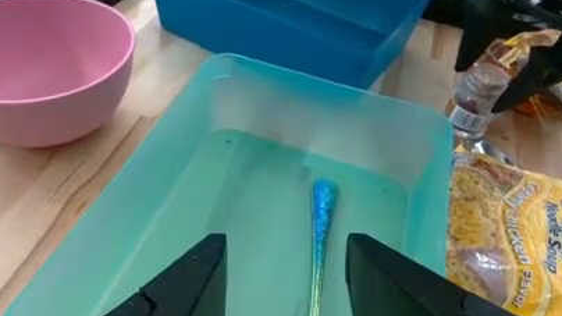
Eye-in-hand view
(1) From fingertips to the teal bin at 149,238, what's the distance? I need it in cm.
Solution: 21.2
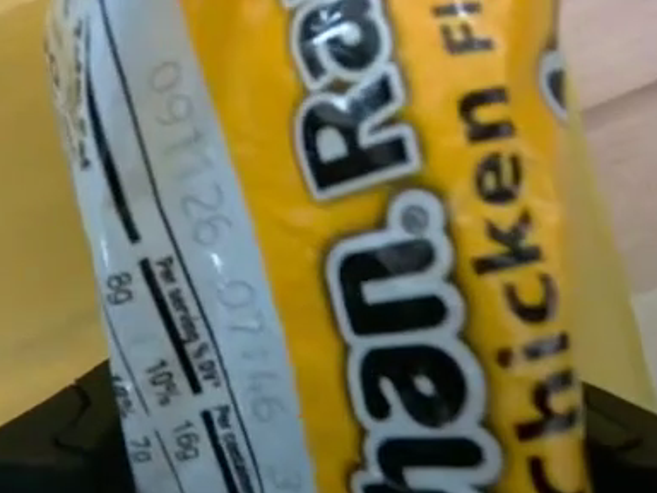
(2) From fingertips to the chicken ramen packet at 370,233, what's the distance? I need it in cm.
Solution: 6.6
